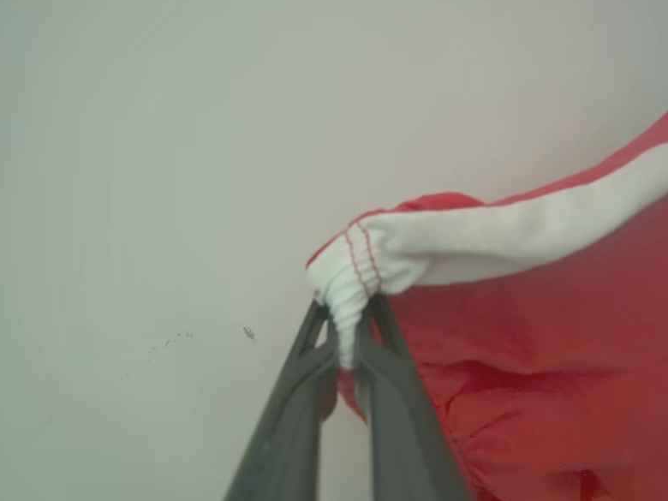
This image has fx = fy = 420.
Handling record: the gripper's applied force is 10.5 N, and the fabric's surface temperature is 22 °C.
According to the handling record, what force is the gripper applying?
The gripper is applying a force of 10.5 N.
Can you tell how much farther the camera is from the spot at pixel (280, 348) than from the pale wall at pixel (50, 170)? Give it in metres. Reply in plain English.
Subtracting the depth of the pale wall at pixel (50, 170) from that of the spot at pixel (280, 348) gives 0.059 metres.
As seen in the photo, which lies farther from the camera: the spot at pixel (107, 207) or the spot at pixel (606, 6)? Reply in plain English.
Of the spot at pixel (107, 207) and the spot at pixel (606, 6), the more distant from the viewpoint is the spot at pixel (606, 6).
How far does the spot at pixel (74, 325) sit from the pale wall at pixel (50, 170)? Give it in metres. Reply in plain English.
The pale wall at pixel (50, 170) and the spot at pixel (74, 325) are 0.082 metres apart.
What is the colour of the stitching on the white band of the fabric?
The stitching on the white band is red.
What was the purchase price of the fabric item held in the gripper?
The photo cannot tell this.
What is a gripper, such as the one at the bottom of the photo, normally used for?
A gripper is normally used for grasping and holding objects.
